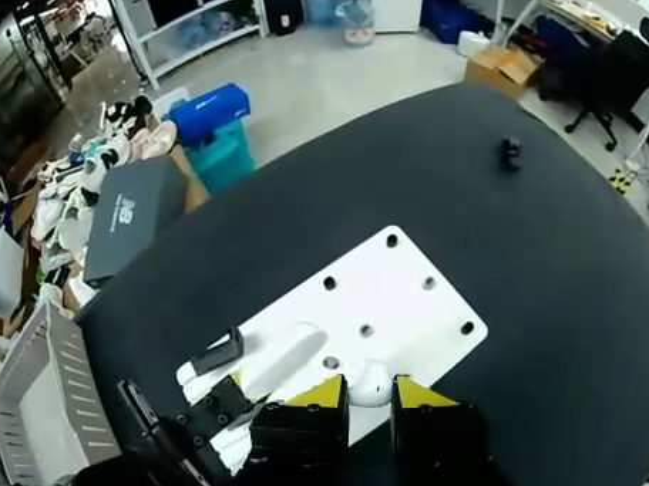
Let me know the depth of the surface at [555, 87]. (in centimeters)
Around 146.5 centimeters
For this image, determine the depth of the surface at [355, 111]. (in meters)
Around 1.645 meters
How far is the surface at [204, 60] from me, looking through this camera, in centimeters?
Around 241.0 centimeters
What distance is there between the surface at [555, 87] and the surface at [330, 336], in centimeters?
Around 235.1 centimeters
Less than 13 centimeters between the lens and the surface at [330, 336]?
No
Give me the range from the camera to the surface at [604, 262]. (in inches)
Around 10.8 inches
